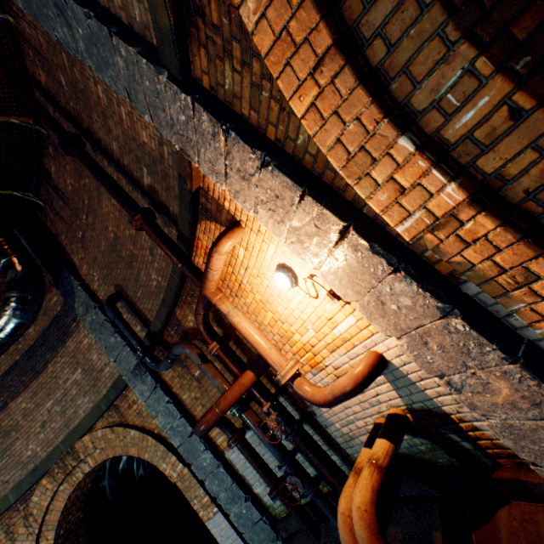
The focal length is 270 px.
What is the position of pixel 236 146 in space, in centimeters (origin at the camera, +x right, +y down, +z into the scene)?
(-27, -94, 204)

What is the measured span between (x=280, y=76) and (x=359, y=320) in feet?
6.63

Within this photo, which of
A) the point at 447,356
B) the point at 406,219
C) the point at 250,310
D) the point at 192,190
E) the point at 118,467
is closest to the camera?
the point at 406,219

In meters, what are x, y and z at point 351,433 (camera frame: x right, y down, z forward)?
(1.05, 2.14, 3.59)

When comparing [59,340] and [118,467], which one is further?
[118,467]

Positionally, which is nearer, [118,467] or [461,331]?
[461,331]

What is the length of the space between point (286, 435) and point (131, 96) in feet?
15.1

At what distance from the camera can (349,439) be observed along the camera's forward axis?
365cm

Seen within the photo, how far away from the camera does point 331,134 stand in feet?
4.69

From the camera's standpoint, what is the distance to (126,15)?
2.37m

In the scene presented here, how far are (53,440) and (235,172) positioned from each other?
26.4 ft

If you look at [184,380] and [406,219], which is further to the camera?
[184,380]

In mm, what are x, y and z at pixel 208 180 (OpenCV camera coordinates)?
(-712, -1027, 3057)

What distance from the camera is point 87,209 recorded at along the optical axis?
5.89 metres

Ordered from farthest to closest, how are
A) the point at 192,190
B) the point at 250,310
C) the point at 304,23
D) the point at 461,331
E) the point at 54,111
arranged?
the point at 54,111
the point at 250,310
the point at 192,190
the point at 461,331
the point at 304,23

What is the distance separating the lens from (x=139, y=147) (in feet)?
12.4

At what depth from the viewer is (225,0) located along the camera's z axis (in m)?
1.54

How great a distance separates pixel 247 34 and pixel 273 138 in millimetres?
598

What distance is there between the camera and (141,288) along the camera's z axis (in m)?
5.58

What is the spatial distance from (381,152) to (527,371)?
136cm

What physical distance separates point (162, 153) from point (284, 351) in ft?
10.0

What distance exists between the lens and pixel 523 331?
59.5 inches

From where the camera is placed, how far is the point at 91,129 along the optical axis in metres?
4.56
